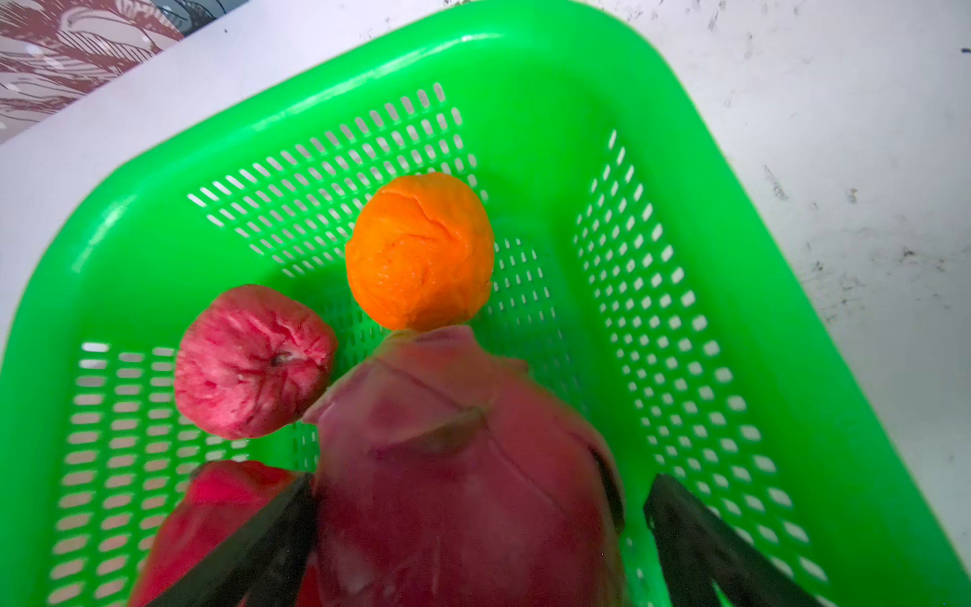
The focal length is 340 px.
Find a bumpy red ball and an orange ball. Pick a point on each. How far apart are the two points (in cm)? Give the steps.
Bumpy red ball: pixel (251, 362), depth: about 15.4 cm
Orange ball: pixel (421, 246), depth: about 13.7 cm
Gap in the image plane: about 9.2 cm
Depth gap = 15.4 - 13.7 = 1.7 cm
Distance = sqrt(gap in the image plane^2 + depth gap^2) = sqrt(9.2^2 + 1.7^2) = 9.4 cm
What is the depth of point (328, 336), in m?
0.18
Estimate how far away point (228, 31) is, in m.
0.33
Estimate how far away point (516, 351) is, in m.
0.18
